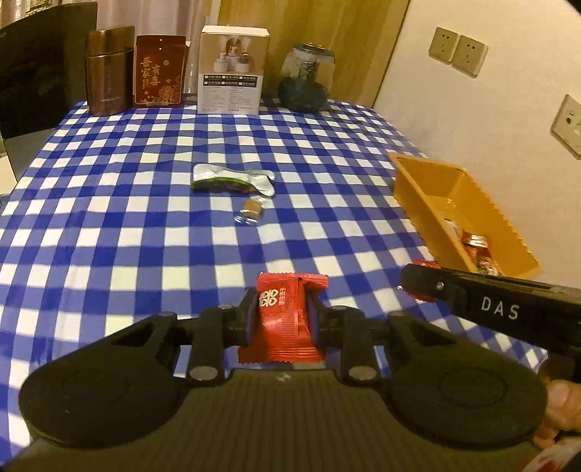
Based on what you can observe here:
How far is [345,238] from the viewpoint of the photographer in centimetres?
33.5

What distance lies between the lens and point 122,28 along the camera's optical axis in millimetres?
358

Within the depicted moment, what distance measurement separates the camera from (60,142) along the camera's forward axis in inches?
14.27

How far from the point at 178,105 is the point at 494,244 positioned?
688 millimetres

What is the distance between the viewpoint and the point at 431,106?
557 millimetres

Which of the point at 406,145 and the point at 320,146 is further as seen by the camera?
the point at 406,145

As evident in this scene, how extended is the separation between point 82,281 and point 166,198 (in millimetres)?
152

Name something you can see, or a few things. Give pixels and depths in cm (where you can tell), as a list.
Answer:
- glass jar (306,81)
- white carton (231,70): 46.5 cm
- red snack packet (284,319): 13.1 cm
- brown tin (106,72): 39.4 cm
- red box (158,70): 44.6 cm
- wall (472,126): 45.7 cm

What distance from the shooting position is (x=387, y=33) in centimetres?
58.4

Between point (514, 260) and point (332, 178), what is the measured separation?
0.35m

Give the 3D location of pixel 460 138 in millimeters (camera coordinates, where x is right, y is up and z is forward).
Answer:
(406, 207, 494)

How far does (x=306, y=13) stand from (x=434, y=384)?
732mm

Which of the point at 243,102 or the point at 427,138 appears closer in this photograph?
the point at 243,102

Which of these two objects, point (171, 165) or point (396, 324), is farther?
point (171, 165)

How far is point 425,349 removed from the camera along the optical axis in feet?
0.21

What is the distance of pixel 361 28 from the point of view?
56.5 cm

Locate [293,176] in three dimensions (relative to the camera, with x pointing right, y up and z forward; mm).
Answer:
(18, 81, 412)

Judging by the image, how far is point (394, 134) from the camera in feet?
2.13
